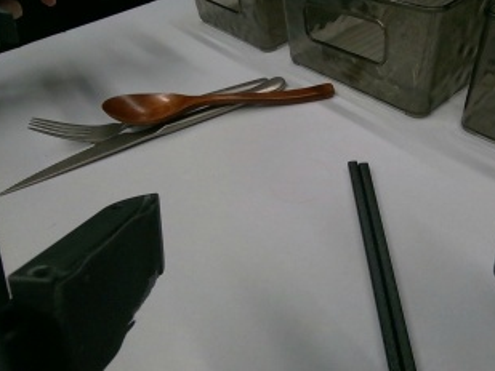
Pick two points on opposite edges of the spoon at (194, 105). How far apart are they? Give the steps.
Actual size ≈ 16.7 cm
Edges: (105, 111), (317, 99)
Apparent size = sqrt((317 - 105)^2 + (111 - 99)^2) = 212 px
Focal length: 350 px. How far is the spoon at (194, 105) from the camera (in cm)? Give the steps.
Distance = focal length * actual size / apparent size = 350 * 16.7 / 212 = 27.6 cm
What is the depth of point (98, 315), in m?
0.06
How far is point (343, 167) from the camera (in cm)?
22.4
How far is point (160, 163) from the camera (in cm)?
25.3
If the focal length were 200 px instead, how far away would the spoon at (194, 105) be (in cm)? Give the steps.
Distance = focal length * actual size / apparent size = 200 * 16.7 / 212 = 15.8 cm
